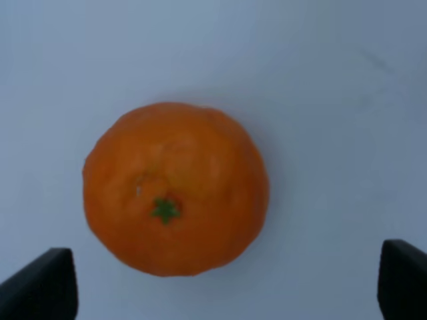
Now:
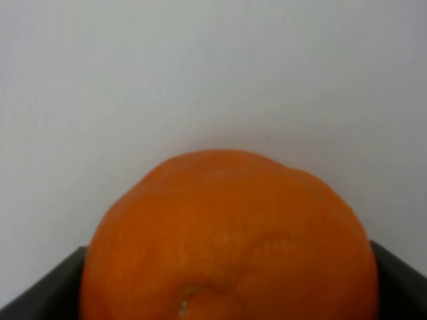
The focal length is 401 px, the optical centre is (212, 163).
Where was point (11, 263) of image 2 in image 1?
[51, 197]
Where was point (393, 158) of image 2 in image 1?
[309, 90]
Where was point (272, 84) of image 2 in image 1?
[217, 46]
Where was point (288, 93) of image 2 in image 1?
[229, 51]
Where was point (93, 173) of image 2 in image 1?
[102, 125]
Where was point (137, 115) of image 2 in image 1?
[127, 79]
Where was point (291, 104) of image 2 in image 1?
[233, 59]
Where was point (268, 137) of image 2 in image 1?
[220, 85]
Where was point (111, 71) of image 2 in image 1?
[105, 50]
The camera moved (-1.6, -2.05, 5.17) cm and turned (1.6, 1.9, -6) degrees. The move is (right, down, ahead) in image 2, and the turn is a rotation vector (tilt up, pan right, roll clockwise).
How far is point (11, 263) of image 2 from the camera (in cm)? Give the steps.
Match in image 1: (51, 197)
Lens distortion: small
With the camera's turn undone = (51, 197) rotated by (-1.6, -1.9, 6) degrees = (32, 191)
Parallax in y = 191 - 263 = -72 px
Pixels from centre = 191 - 163 = 28 px
Depth = (focal length × move down - pixels from centre × move ahead) / parallax = (401 × (-2.05) - 28 × 5.17) / (-72) = (-822.05 - 144.76) / (-72) = -966.81 / (-72) = 13.4 cm
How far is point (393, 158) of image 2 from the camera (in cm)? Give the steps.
Match in image 1: (309, 90)
Lens distortion: small
With the camera's turn undone = (309, 90) rotated by (-1.6, -1.9, 6) degrees = (301, 112)
Parallax in x = 301 - 393 = -92 px
Pixels from centre = 301 - 212 = 89 px
Depth = (focal length × move right - pixels from centre × move ahead) / parallax = (401 × (-1.6) - 89 × 5.17) / (-92) = (-641.6 - 460.13) / (-92) = -1101.73 / (-92) = 12.0 cm
